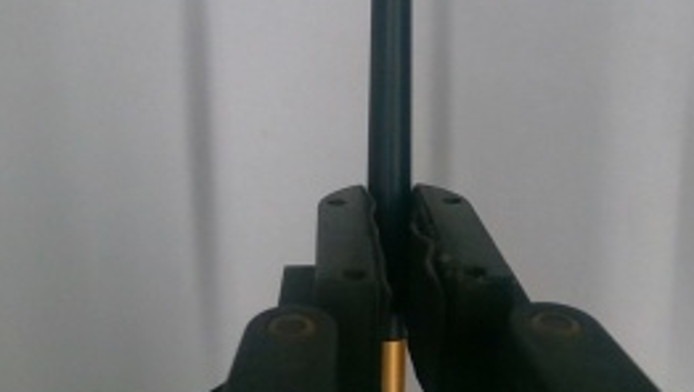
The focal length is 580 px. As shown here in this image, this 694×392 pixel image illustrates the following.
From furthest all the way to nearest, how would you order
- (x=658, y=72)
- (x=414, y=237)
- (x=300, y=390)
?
(x=658, y=72), (x=414, y=237), (x=300, y=390)

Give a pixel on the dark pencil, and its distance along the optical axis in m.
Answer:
(390, 78), 0.090 m

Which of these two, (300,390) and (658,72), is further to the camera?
(658,72)

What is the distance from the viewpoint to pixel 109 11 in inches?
7.13

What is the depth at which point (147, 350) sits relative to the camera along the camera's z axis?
0.201m

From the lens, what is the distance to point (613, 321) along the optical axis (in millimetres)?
219

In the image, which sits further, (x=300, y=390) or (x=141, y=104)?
(x=141, y=104)

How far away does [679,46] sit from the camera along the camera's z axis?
0.204 metres

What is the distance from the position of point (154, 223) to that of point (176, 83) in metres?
0.048

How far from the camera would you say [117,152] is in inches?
7.43

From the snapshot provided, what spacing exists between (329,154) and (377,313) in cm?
12.8

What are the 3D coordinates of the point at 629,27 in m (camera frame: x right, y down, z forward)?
(0.098, -0.059, 0.201)

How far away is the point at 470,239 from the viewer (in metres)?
0.080

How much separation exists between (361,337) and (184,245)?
0.452 feet

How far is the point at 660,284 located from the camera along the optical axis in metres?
0.219

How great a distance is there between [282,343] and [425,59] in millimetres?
148

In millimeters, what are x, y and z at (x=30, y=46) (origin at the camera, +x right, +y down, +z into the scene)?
(-100, -47, 180)

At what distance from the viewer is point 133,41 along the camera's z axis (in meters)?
0.184
